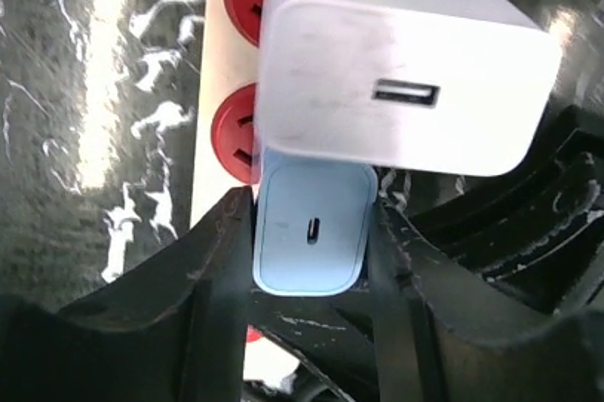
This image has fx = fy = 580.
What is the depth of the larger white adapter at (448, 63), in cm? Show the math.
Physical size ≈ 5.4 cm
Endpoints: (260, 41), (555, 77)
Apparent size = sqrt((555 - 260)^2 + (77 - 41)^2) = 297 px
Distance = focal length * physical size / apparent size = 580 * 5.4 / 297 = 10.5 cm
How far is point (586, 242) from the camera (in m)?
0.128
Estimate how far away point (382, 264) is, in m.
0.123
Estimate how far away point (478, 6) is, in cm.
11.1
